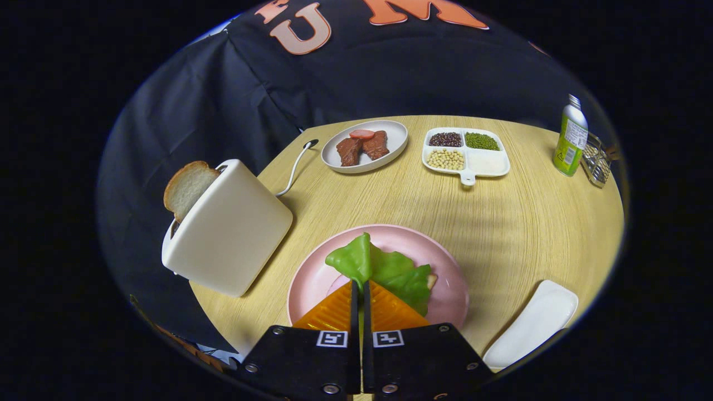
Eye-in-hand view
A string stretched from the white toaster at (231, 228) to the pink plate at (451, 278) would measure 11.2 in.
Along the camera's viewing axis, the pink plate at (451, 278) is 6.4 in out.
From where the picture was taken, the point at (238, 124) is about 28.2 in away.
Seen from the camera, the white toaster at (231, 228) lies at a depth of 8.2 in.
